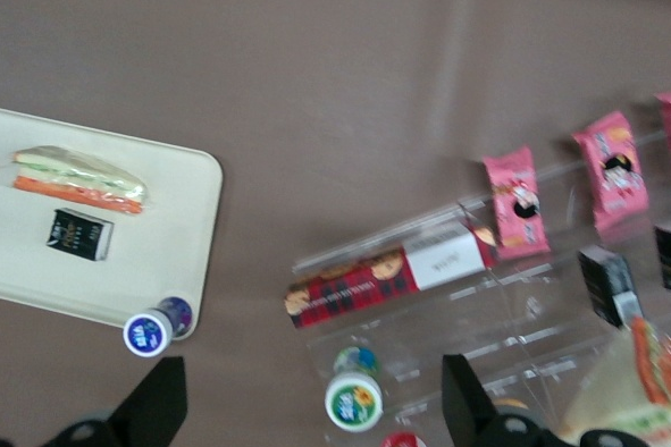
- which direction should the robot hand go, and how much, to face the sandwich seen at (x=646, y=385) straight on
Reply in plain English.
- I'd say 246 mm right and 109 mm down.
- How far does the arm still need to advance before the fingertips are even with the sandwich seen at (x=646, y=385)? Reply in plain English.
- Looks like 175 mm.
